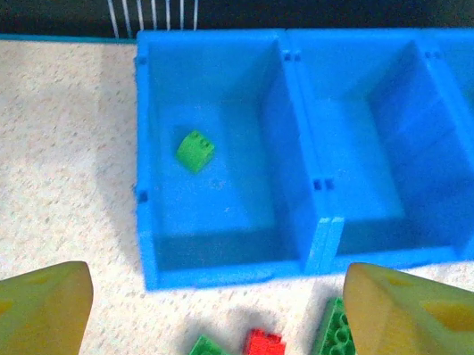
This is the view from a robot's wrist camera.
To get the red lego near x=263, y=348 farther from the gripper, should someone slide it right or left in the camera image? Right
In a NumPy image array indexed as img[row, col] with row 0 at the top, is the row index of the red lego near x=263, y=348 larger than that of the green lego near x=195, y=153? Yes
